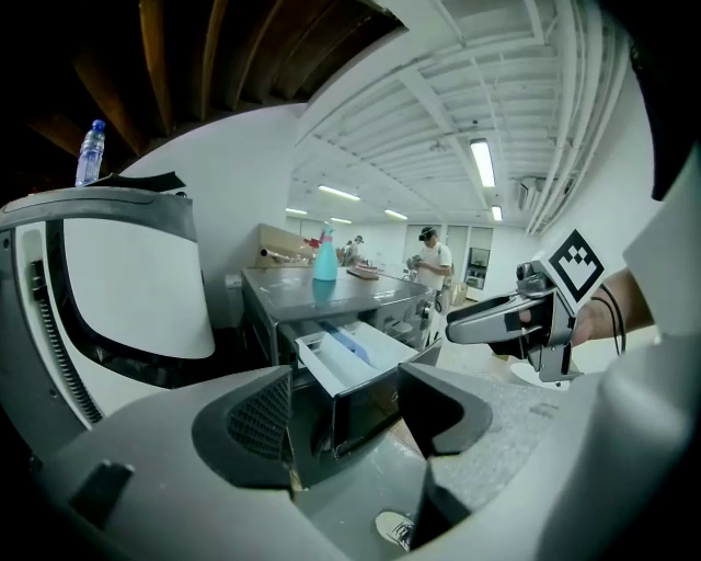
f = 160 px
### Is the point at (345,186) nearer than 630cm to the camera or not? Reply YES or NO.
YES.

### So how far is the point at (345,186) from the point at (250,233)? Reply in plain English.
A straight line from the point at (345,186) to the point at (250,233) would be 336cm long.

### Estimate depth: the point at (300,356). Reply in plain English.
The photo places the point at (300,356) at a depth of 27cm.

### Going by depth from the camera, is the point at (250,233) the nearer one relative to the point at (209,262)? Reply YES or NO.
NO.

### The point at (467,370) from the point at (481,241), distance? Reply in plain English.
The point at (467,370) and the point at (481,241) sit about 478cm from each other.

